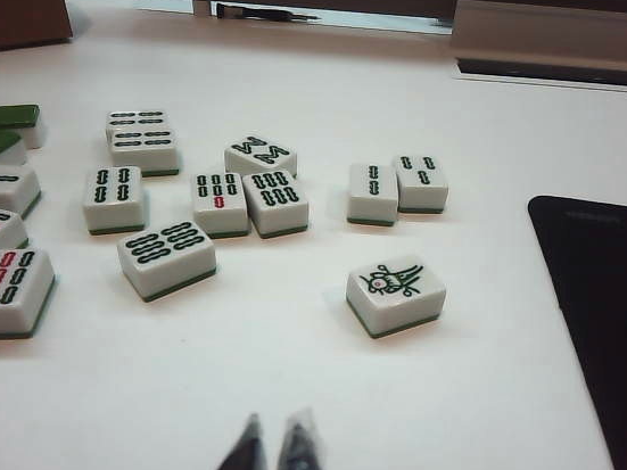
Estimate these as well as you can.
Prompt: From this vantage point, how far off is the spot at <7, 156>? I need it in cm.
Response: approx. 37.9 cm

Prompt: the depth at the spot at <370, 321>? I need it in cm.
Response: approx. 26.6 cm

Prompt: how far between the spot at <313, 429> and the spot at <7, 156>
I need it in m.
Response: approx. 0.303 m

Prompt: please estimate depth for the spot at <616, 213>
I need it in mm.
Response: approx. 372 mm

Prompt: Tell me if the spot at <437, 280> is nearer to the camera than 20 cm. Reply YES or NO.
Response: NO

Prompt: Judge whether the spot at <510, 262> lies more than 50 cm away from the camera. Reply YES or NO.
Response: NO

